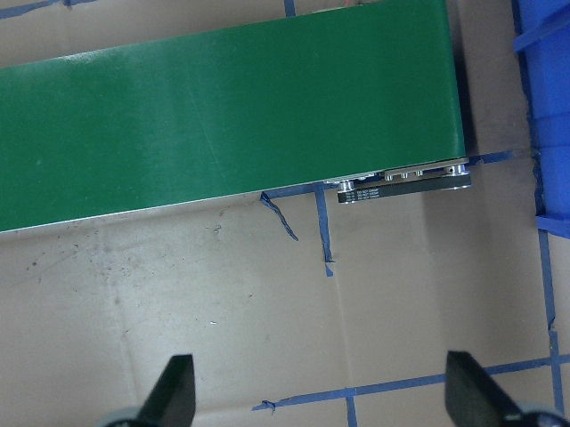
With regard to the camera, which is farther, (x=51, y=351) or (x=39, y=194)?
(x=51, y=351)

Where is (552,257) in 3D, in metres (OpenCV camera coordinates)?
(0.293, 0.052, 0.459)

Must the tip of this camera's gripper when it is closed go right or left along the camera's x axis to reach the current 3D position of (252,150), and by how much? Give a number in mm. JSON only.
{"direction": "left", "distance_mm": 46}

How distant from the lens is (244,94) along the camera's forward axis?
0.376 m

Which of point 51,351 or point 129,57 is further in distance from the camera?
point 51,351

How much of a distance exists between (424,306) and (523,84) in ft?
0.869

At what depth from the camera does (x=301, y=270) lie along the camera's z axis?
1.518ft

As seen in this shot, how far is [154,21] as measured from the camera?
1.447 ft

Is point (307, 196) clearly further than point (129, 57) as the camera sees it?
Yes

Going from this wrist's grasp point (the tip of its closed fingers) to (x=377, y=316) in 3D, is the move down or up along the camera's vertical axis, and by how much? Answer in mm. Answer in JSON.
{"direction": "down", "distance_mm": 60}

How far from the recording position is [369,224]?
1.500 ft

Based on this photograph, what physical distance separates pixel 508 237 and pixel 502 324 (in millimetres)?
99

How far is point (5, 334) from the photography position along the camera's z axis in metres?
0.474

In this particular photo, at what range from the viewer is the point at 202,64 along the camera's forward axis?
1.229ft

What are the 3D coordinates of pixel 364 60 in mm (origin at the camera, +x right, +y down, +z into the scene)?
(67, -136, 372)

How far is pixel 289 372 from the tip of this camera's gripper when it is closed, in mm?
338

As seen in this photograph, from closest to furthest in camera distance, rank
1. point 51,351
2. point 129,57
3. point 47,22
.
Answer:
point 129,57 < point 47,22 < point 51,351

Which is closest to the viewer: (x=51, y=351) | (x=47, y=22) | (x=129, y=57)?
(x=129, y=57)

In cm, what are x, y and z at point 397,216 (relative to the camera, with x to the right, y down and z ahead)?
(11.9, 0.7, 45.6)

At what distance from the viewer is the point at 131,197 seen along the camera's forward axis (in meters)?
0.384

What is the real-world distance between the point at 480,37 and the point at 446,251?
0.233 m

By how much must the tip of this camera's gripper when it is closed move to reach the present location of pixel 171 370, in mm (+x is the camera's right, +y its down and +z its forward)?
(-49, -9, -28)

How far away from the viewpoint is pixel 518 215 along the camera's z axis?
0.455 meters

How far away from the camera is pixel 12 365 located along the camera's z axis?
477 millimetres

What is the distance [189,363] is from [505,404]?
9.6cm

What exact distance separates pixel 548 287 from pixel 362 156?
10.87 inches

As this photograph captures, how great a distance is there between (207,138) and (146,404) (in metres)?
0.295
